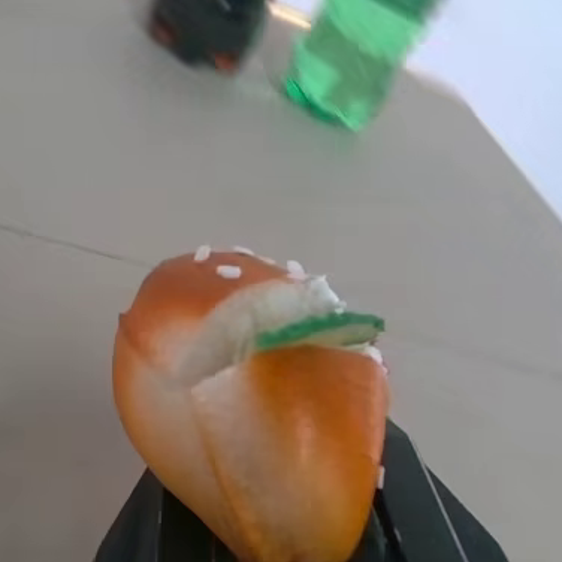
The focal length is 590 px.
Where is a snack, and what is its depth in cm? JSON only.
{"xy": [250, 386], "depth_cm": 6.0}
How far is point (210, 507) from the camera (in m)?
0.061
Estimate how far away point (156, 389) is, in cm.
6.3
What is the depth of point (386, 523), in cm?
6.2
